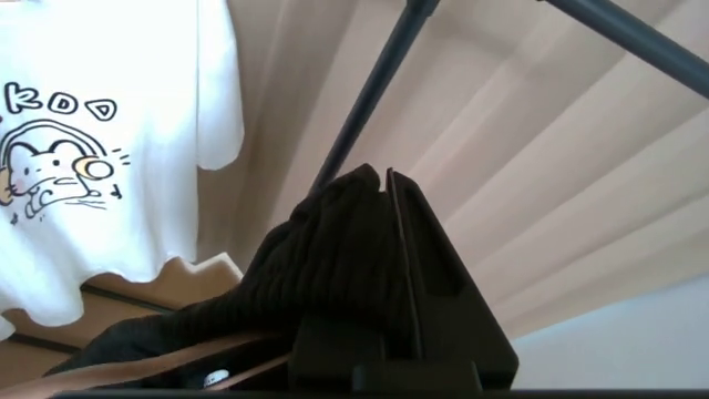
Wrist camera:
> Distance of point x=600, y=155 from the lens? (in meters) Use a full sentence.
Point x=600, y=155 sits 0.662 m from the camera.
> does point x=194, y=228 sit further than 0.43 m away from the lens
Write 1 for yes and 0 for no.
1
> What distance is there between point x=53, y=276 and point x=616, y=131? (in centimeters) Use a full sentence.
Point x=616, y=131 lies at a distance from point x=53, y=276 of about 100.7 cm.
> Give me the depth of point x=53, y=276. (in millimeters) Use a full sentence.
The range from the camera to point x=53, y=276 is 609 mm.
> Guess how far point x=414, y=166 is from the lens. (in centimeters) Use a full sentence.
The distance between the lens and point x=414, y=166 is 76.1 cm.
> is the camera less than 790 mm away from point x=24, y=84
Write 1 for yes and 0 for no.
1
